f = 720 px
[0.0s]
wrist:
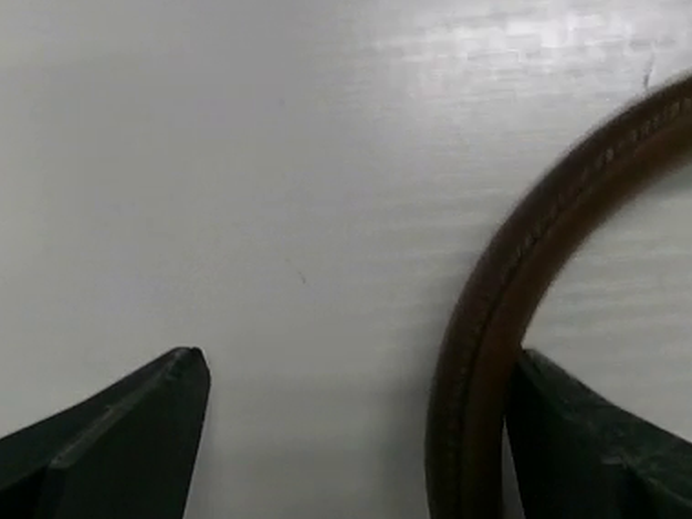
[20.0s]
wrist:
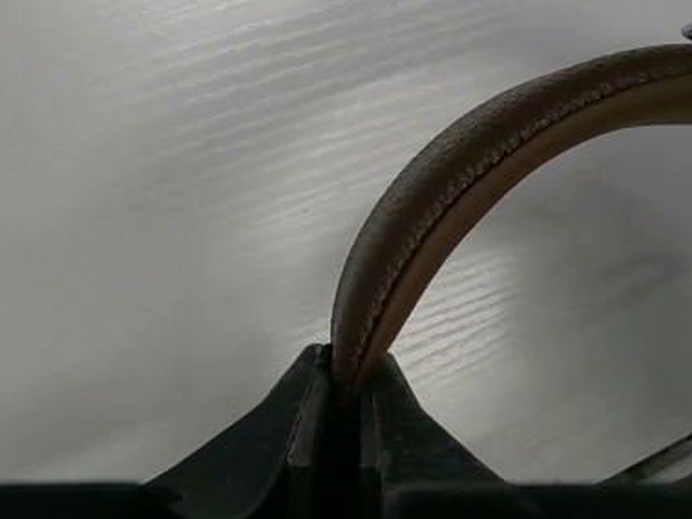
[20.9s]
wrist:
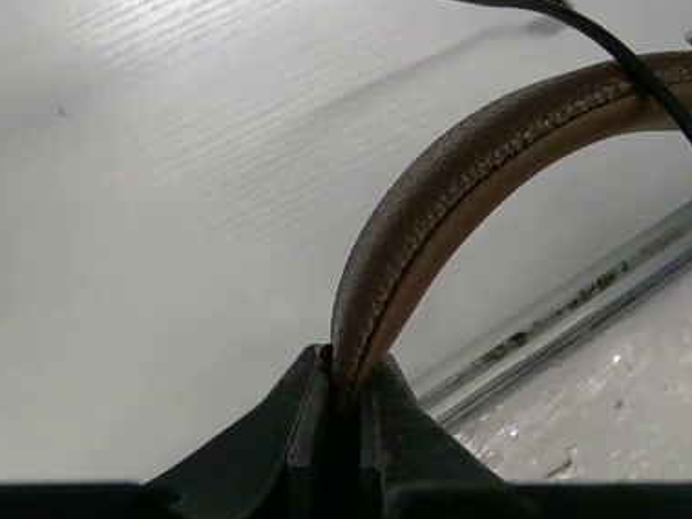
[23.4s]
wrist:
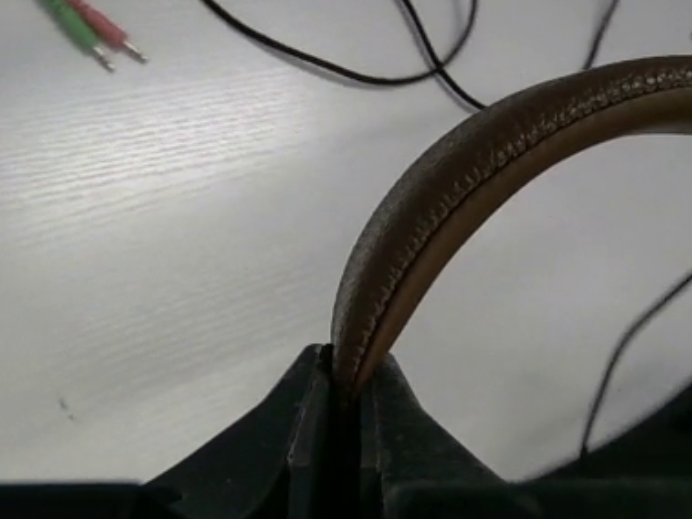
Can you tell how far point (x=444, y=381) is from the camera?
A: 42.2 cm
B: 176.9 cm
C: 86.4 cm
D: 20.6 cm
A
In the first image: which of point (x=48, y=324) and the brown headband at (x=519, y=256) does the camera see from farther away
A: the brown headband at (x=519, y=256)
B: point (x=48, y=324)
B
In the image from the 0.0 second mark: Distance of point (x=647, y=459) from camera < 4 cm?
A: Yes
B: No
B
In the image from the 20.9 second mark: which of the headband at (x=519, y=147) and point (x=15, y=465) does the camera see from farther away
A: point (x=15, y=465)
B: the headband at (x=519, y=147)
A
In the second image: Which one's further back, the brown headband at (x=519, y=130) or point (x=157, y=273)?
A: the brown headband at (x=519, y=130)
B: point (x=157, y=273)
B
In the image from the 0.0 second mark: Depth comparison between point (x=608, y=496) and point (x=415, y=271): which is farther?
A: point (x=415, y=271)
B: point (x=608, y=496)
A
